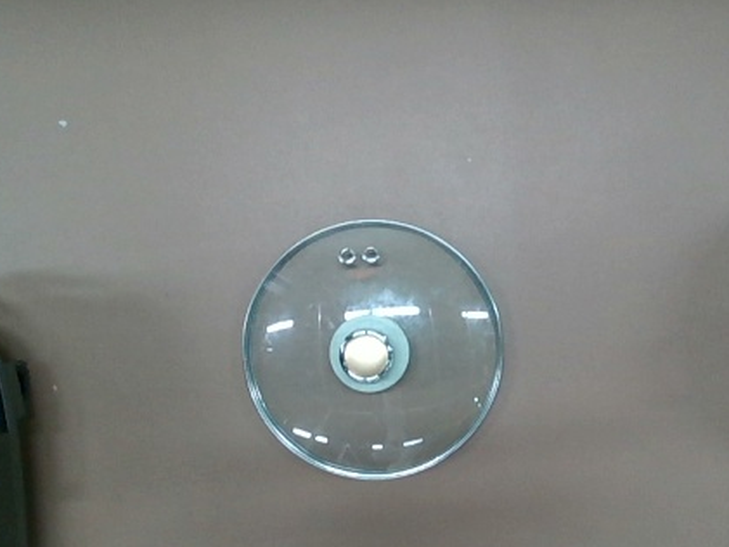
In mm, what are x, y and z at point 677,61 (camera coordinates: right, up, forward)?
(284, 193, 598)

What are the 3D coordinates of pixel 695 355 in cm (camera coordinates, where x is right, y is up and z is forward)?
(30.6, -7.6, 59.2)

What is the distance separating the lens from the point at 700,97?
0.60 meters

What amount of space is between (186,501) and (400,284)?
289mm

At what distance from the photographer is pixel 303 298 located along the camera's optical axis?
62.8 centimetres

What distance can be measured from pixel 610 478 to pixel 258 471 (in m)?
0.33

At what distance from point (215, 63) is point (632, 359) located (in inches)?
18.48

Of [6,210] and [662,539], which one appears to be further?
[6,210]

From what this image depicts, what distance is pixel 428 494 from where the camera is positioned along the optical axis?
614mm

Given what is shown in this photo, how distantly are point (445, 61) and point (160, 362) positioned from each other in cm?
38.3

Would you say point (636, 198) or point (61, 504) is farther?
point (61, 504)

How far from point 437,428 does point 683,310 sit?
25.2 centimetres

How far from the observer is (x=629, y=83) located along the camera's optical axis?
602 mm

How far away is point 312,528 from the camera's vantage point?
0.62 meters

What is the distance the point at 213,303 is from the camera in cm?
63.6

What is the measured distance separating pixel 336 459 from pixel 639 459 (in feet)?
0.93

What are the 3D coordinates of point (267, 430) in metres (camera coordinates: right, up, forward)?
(-0.090, -0.147, 0.630)

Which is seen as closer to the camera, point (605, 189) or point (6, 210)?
point (605, 189)

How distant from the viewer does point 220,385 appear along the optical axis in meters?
0.64

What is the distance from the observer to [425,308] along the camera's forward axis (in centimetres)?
61.8

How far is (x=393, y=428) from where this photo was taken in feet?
2.03
